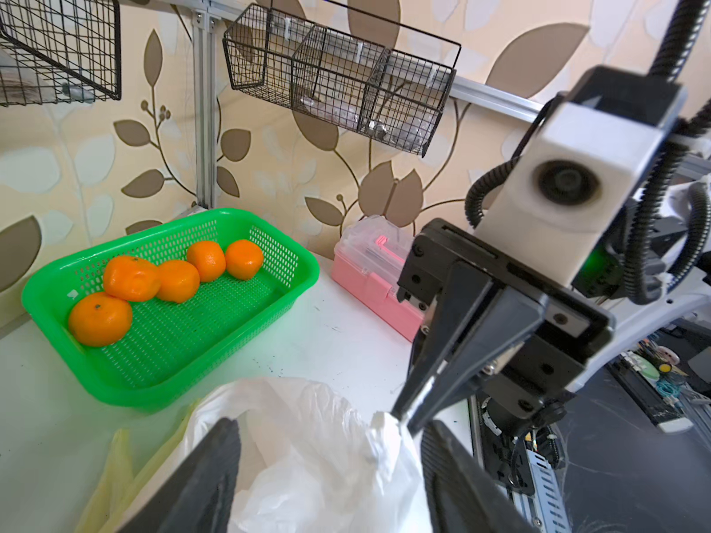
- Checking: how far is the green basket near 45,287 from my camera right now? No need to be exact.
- 36 centimeters
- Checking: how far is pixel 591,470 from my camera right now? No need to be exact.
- 52 centimeters
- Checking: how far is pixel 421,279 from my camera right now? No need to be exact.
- 20 centimeters
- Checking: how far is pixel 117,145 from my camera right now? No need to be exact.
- 50 centimeters
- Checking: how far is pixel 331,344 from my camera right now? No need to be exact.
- 55 centimeters
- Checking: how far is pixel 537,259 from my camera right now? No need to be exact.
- 16 centimeters
